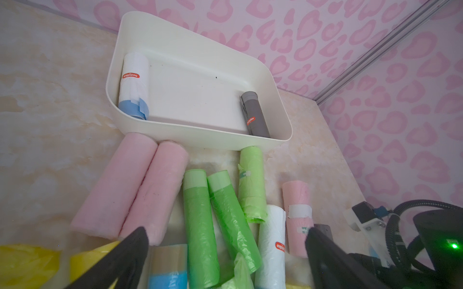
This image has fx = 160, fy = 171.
left or right of the jaws: the red label seen at (131, 74) Answer: left
Relative move from jaws to the shallow cream-white plastic storage box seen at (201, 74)? Answer: left: 66 mm, up: 48 mm and forward: 402 mm
What distance lies between the white roll seen at (270, 273) and the tips of the gripper? Answer: about 201 mm
